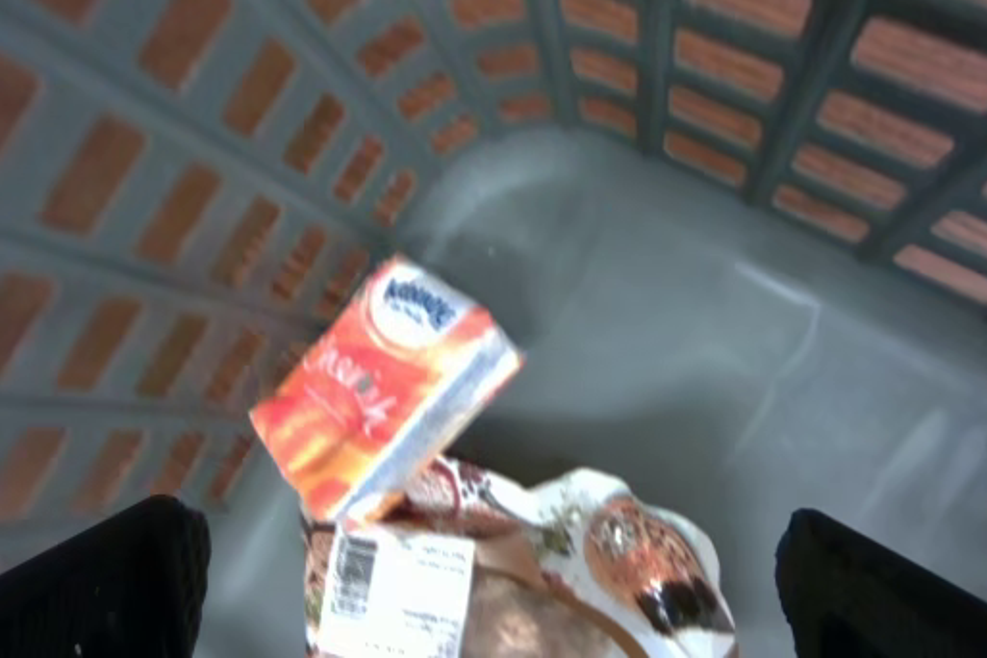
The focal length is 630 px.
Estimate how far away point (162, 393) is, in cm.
17.0
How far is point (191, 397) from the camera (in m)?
0.180
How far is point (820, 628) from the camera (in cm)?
8.4
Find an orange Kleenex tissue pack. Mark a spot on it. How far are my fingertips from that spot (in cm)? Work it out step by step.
Where the fingertips would meet: at (484, 535), depth ≈ 9.5 cm
Orange Kleenex tissue pack: at (404, 368), depth ≈ 18.7 cm
Forward = object depth - fingertip depth = 18.7 - 9.5 = 9.2 cm
Right of the fingertips ≈ -2.5 cm
Down from the fingertips ≈ -1.7 cm
Distance = √(forward² + right² + down²) = √(9.2² + (-2.5)² + (-1.7)²) = 9.7 cm
